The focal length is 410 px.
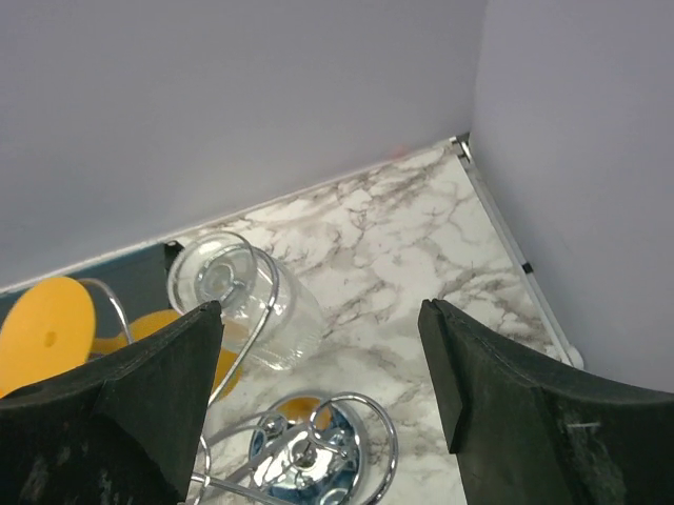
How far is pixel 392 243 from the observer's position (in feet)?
1.96

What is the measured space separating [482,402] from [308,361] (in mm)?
476

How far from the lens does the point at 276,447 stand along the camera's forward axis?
49.2 centimetres

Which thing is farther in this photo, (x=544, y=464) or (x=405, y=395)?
(x=405, y=395)

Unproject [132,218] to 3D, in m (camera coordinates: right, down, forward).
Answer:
(-0.319, -0.057, 0.629)

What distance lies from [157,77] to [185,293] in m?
0.32

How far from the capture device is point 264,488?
1.590ft

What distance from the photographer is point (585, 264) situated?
1.448ft

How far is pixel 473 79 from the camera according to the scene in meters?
0.56

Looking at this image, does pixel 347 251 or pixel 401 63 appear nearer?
pixel 401 63

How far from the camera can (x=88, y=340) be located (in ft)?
0.76

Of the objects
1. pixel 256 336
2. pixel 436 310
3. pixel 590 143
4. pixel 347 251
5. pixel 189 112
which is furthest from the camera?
pixel 347 251

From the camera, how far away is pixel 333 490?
466 mm

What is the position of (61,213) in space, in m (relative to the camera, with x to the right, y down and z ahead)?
(-0.398, -0.061, 0.583)

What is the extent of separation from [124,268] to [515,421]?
2.112 ft

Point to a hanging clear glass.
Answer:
[251, 307]

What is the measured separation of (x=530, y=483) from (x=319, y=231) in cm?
56.6

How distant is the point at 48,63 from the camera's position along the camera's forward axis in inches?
15.90
